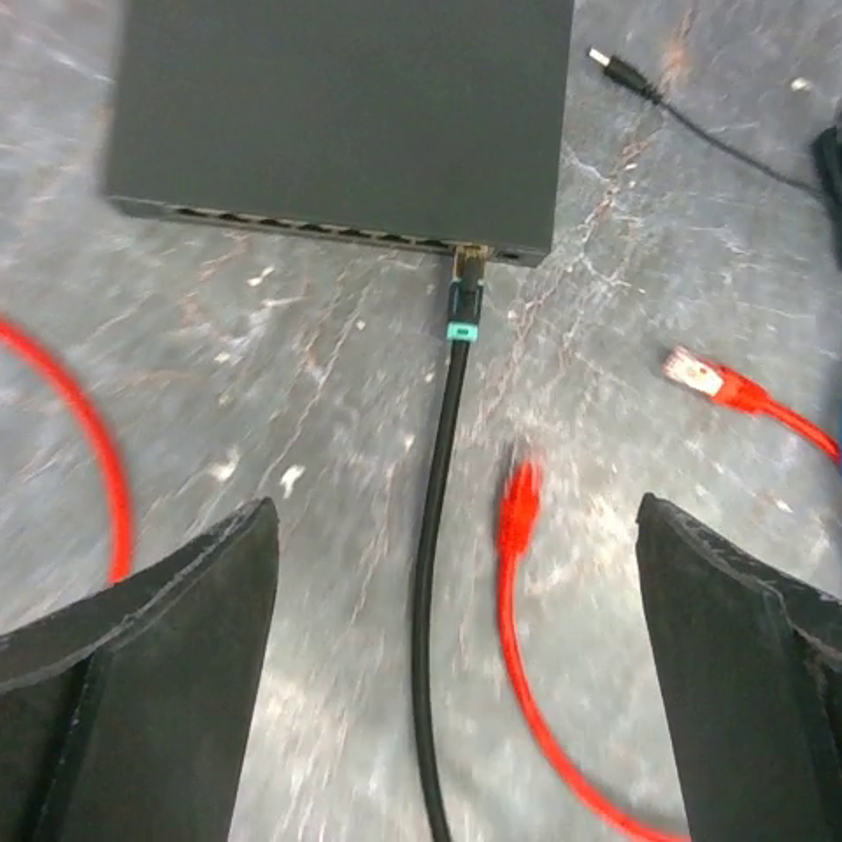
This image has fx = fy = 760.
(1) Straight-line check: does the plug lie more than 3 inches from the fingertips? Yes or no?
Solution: Yes.
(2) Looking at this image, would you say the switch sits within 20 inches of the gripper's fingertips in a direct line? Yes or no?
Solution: Yes.
